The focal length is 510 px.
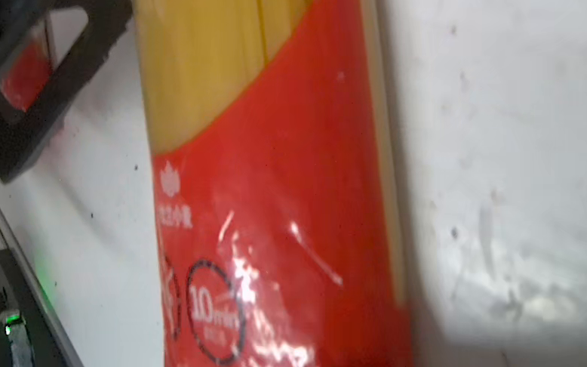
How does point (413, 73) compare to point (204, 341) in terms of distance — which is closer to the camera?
point (413, 73)

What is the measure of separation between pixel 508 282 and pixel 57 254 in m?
0.289

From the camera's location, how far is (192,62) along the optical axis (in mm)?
106

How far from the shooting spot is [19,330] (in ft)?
1.120

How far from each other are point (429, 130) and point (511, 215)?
2.1 cm

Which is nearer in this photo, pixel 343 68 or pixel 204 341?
pixel 343 68

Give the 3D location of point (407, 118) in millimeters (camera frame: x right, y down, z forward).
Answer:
(23, -12, 97)

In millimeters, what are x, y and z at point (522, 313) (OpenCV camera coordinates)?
(38, 20, 83)

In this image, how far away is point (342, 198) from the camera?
94 millimetres

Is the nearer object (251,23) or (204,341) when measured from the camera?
(251,23)

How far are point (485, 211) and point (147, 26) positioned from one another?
0.083 m

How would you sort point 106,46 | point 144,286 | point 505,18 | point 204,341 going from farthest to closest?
point 144,286
point 106,46
point 204,341
point 505,18

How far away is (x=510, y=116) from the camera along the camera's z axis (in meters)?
0.079

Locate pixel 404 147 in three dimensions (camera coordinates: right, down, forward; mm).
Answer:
(22, -7, 98)

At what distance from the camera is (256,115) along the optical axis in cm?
9.7

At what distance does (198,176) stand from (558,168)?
6.9cm

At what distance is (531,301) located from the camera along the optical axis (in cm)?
8.2

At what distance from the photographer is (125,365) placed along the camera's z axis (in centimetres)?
24.0

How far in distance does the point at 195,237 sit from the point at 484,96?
0.217 feet

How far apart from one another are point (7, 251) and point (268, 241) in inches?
15.15

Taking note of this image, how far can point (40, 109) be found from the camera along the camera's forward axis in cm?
18.7

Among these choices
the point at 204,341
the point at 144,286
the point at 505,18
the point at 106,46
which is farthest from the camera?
the point at 144,286

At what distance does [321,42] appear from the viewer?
0.091 m
